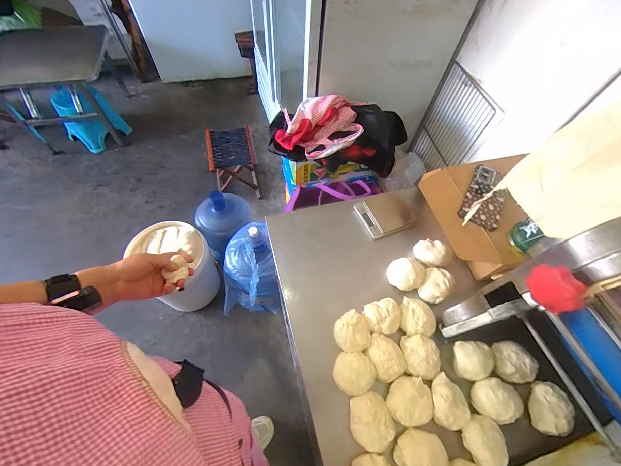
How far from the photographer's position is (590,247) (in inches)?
9.92

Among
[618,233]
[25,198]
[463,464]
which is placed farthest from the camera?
[25,198]

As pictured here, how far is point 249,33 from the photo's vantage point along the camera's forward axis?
177.0 centimetres

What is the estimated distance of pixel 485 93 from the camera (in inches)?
37.45

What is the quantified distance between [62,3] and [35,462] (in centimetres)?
260.6

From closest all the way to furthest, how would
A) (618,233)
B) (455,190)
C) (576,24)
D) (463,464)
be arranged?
1. (618,233)
2. (463,464)
3. (455,190)
4. (576,24)

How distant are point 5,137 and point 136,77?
34.37 inches

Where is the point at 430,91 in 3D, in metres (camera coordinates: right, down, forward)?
(0.493, -0.583, 1.126)

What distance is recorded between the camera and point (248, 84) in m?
2.13

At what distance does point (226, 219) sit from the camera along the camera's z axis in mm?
1124

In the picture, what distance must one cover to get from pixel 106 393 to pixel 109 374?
0.02 meters

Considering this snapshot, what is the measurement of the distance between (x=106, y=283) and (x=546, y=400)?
74.3 cm

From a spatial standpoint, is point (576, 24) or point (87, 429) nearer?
point (87, 429)

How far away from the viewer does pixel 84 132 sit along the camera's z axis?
160.3 centimetres

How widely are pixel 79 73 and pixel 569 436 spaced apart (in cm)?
206.9

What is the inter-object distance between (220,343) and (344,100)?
1.13 meters

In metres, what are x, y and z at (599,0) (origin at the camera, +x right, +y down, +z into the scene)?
(0.638, -0.513, 0.604)

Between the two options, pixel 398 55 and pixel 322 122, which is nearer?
pixel 322 122

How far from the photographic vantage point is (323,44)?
0.87 meters

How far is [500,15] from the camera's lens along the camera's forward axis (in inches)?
33.44

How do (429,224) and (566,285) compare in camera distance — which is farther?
(429,224)

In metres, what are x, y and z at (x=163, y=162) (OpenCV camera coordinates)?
(-0.924, -0.444, 1.719)

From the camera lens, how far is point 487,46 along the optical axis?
2.972 ft
